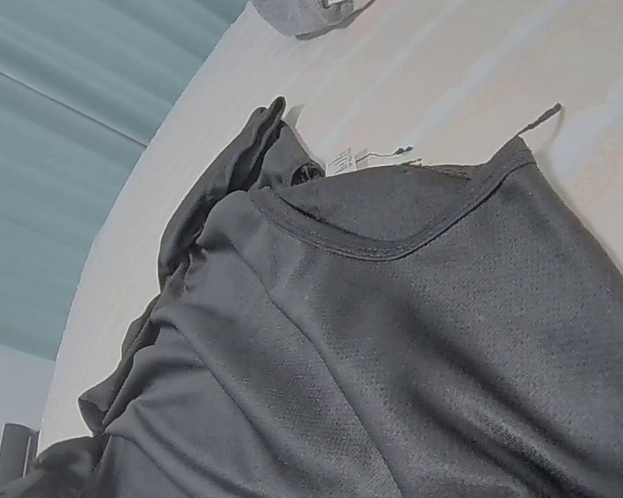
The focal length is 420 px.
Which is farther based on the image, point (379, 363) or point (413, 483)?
point (379, 363)

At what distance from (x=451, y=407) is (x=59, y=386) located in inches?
45.97

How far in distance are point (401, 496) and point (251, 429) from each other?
3.84 inches

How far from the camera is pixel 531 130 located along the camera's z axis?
148 millimetres

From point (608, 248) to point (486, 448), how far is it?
6.9 centimetres

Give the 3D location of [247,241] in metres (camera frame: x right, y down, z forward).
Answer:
(-0.035, -0.004, 0.233)

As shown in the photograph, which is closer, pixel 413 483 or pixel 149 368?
pixel 413 483

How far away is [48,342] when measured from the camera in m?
2.41

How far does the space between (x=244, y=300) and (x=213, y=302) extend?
4.2cm

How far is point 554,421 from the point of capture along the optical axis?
0.09 meters

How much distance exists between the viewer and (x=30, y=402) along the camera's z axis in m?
2.26

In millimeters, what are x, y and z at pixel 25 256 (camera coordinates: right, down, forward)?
(-1475, -14, 2012)

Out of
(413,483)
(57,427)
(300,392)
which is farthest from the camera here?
(57,427)

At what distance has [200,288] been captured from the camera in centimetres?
31.1

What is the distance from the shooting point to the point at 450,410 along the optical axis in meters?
0.11

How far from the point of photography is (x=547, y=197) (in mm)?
123

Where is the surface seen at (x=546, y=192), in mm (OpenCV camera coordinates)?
(76, -21, 124)

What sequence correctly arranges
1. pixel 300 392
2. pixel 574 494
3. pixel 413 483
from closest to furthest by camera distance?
pixel 574 494
pixel 413 483
pixel 300 392

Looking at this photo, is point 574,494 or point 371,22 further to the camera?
point 371,22

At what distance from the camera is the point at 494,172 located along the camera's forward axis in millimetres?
146

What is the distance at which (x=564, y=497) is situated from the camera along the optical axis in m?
0.07

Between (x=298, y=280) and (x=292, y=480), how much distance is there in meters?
0.09

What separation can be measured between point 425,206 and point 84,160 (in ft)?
6.35
